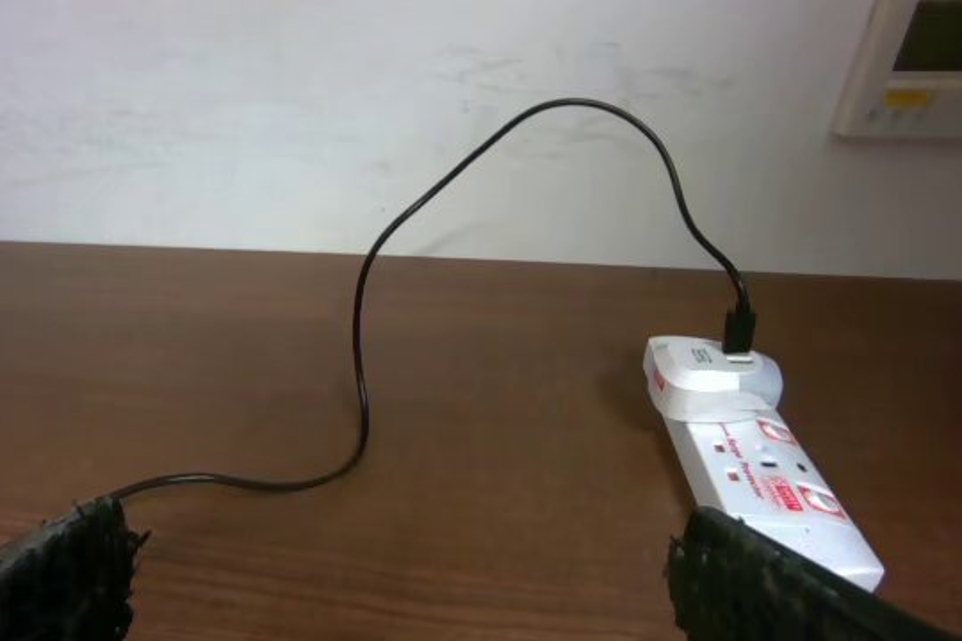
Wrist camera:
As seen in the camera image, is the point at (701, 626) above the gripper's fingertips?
No.
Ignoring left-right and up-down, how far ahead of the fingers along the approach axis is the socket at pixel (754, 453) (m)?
Approx. 0.181 metres.
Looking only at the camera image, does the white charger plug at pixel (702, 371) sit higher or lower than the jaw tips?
Higher.
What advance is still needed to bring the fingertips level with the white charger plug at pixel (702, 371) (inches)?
Approx. 9.3 inches.
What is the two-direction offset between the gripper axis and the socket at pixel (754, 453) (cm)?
18.5 centimetres to the right and 12.3 centimetres down.
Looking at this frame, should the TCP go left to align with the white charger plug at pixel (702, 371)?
No.
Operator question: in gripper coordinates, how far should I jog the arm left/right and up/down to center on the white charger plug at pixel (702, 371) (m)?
0.178 metres to the right and 0.104 metres down.
